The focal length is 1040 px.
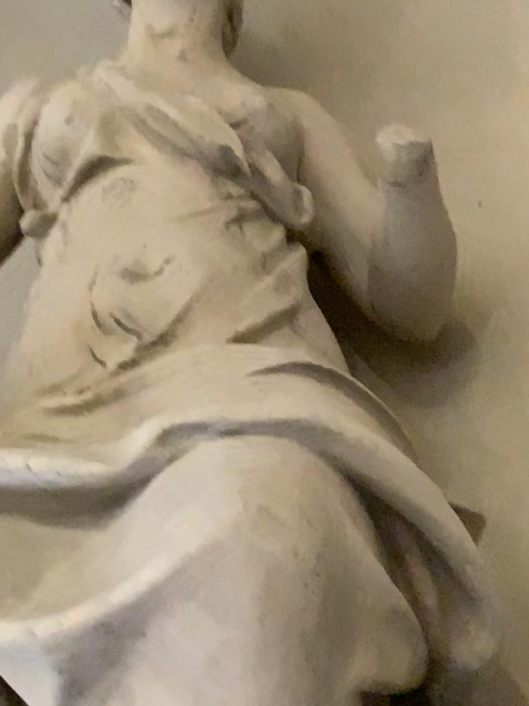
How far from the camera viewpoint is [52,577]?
1.20 meters

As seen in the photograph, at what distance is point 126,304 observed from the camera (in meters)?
1.89

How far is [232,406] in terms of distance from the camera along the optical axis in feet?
4.47

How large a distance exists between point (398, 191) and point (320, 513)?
1.05m

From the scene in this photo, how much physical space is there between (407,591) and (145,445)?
0.42 meters

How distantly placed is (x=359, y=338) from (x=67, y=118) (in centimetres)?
84

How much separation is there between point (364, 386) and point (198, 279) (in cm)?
45

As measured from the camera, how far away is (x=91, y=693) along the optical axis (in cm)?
112

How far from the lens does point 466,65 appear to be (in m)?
2.81

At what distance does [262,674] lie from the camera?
108 cm

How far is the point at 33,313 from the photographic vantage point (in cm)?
203

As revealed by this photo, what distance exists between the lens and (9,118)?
93.3 inches

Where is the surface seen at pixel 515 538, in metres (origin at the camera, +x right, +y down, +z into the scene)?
(0.53, 0.39, 2.23)

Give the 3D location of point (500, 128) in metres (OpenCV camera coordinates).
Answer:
(0.58, -0.55, 2.67)

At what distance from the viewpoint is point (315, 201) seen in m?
2.32

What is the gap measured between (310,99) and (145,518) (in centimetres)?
203

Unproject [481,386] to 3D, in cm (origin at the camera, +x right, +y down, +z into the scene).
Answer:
(50, 8, 242)
